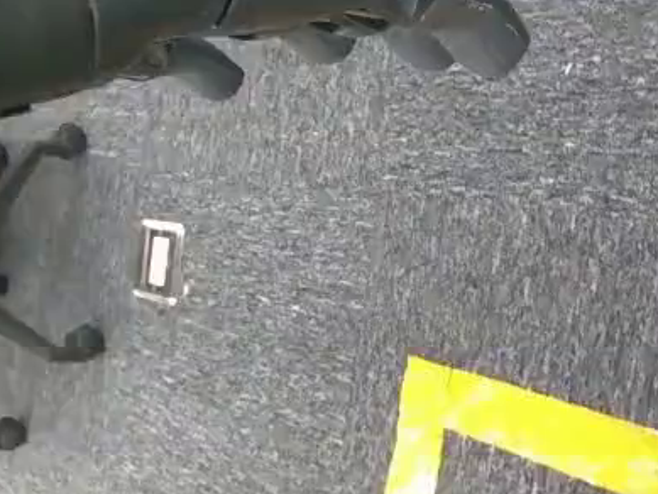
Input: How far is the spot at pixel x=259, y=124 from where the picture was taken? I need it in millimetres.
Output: Approximately 642 millimetres
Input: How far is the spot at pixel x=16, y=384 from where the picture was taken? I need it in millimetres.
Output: Approximately 870 millimetres
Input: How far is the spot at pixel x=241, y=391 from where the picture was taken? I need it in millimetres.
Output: Approximately 626 millimetres
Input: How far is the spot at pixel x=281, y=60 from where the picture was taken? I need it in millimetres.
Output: Approximately 631 millimetres
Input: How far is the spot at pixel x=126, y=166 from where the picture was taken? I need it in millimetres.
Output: Approximately 762 millimetres
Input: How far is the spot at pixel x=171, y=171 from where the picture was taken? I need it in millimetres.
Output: Approximately 715 millimetres
